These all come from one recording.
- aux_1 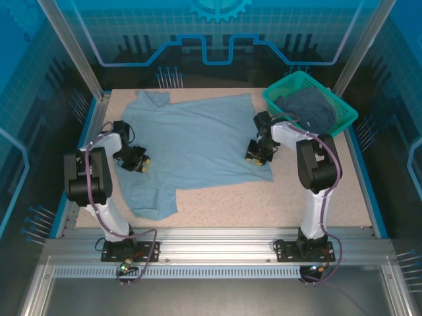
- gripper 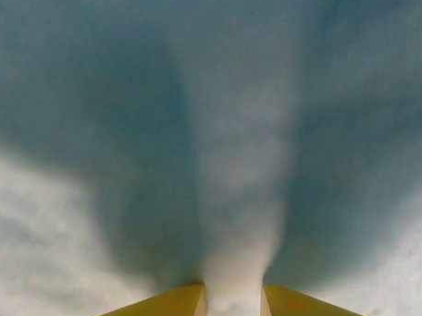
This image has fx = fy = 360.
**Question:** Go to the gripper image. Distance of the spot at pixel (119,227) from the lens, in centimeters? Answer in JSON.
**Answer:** {"estimate_cm": 8.2}

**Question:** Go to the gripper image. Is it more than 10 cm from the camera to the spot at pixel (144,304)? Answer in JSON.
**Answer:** {"estimate": false}

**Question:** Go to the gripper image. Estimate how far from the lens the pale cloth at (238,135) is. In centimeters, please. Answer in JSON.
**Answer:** {"estimate_cm": 7.3}

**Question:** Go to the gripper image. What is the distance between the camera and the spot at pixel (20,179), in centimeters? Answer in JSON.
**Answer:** {"estimate_cm": 7.0}

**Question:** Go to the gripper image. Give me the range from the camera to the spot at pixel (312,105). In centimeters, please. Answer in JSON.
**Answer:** {"estimate_cm": 7.2}

